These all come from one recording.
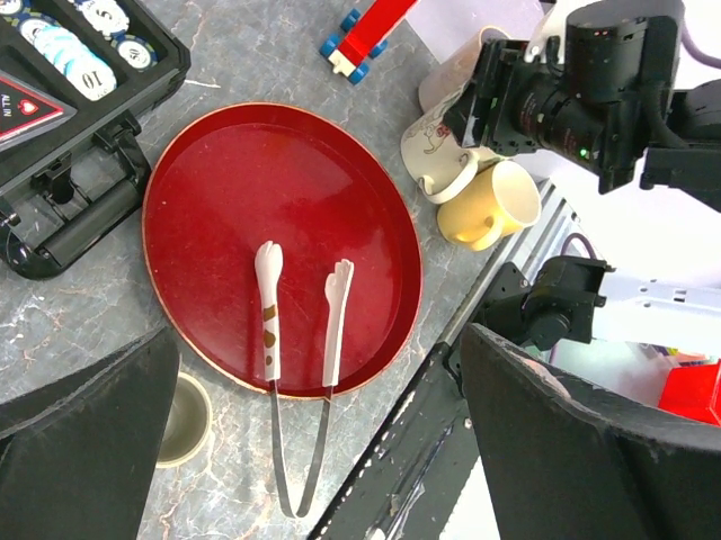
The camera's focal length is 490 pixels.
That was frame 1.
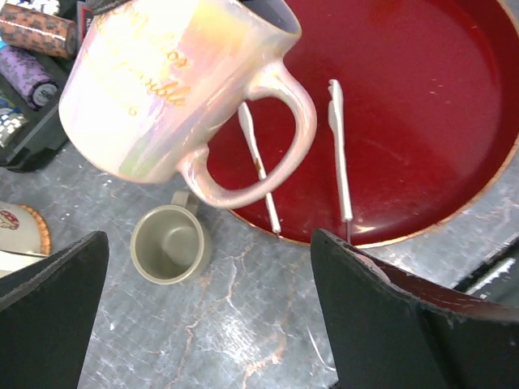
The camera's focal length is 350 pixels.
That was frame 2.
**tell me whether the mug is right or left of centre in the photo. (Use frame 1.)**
right

